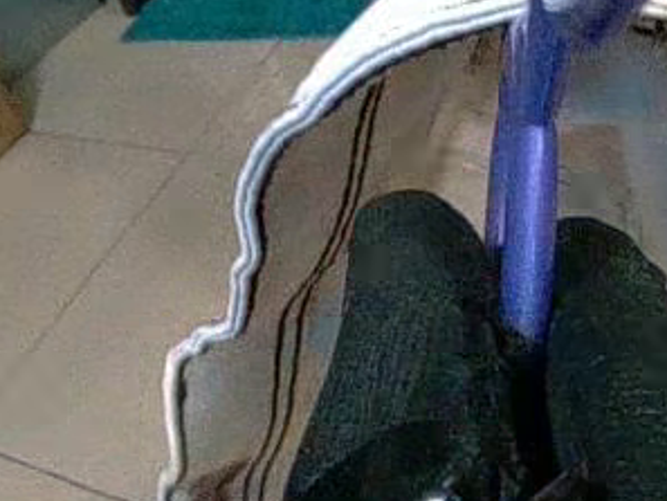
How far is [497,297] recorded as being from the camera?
77 millimetres

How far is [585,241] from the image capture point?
0.083 m

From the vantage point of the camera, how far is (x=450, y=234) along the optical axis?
3.31 inches

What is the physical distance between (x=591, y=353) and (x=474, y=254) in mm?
17

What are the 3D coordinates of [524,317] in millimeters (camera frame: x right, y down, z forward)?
(16, 6, 76)

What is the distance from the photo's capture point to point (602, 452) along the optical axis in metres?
0.062

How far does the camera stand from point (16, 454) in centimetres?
110.5

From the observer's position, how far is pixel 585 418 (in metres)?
0.065

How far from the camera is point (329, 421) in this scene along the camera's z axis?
0.068 m

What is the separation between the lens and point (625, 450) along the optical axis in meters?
0.061

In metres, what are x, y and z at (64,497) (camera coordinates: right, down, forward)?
(-0.288, 0.265, 1.046)

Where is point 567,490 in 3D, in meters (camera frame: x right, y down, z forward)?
(0.016, 0.016, 0.062)

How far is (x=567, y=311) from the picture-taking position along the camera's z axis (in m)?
0.075
